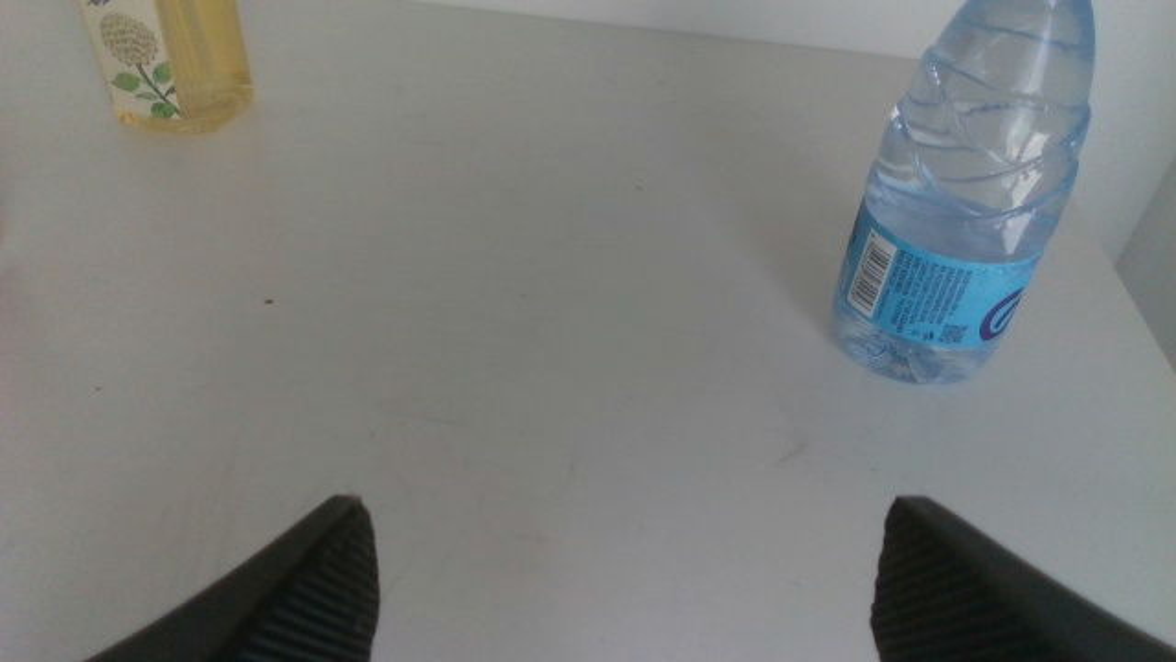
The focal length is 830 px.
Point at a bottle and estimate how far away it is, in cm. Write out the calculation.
Position in the image: (974, 171)
Edges: (881, 147), (1059, 215)
Span in pixels = √((1059 - 881)² + (215 - 147)²) = 191 px
Physical span ≈ 6.1 cm
Distance from the camera = focal length · physical span / span in pixels = 830 · 6.1 / 191 = 26.5 cm
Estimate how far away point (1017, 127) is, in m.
0.256
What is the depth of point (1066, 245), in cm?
40.8
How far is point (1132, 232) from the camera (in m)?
0.631
